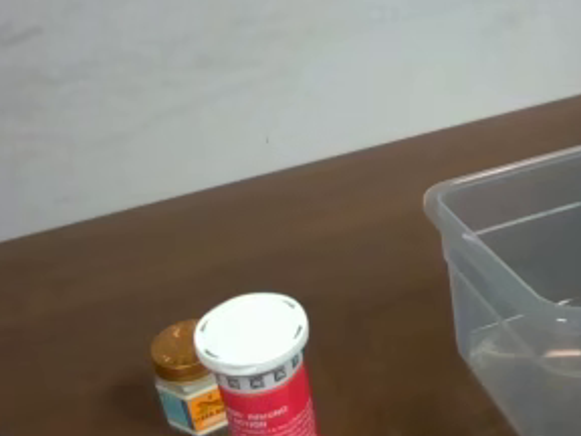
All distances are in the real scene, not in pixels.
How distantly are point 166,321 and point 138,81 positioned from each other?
238 millimetres

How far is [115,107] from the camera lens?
1.947 feet

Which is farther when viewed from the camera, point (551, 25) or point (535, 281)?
point (551, 25)

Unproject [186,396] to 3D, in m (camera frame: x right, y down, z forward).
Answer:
(-0.053, 0.091, 0.337)

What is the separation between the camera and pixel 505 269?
26.0 centimetres

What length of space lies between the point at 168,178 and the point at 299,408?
1.542 feet

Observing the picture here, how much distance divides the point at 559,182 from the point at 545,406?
0.123 meters

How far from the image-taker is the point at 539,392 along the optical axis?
0.893 ft

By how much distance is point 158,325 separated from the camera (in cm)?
45.2

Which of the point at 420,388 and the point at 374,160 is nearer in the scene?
the point at 420,388

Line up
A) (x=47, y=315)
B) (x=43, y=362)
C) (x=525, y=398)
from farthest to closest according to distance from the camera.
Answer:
(x=47, y=315)
(x=43, y=362)
(x=525, y=398)

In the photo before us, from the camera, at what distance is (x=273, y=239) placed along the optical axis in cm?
53.0

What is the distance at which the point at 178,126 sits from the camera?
0.614m

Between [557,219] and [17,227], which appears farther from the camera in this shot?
[17,227]

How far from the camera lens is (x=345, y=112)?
648mm

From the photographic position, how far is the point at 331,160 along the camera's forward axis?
0.655m

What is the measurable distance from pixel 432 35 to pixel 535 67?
128mm

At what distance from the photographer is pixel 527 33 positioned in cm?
66.2

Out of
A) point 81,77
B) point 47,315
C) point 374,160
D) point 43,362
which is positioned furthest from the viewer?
point 374,160

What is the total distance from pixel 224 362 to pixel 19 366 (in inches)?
12.35

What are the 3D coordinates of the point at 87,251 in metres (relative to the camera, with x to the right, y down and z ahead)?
(-0.171, 0.029, 0.571)

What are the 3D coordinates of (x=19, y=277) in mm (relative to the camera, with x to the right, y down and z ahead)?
(-221, 49, 552)

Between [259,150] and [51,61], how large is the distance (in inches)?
7.76
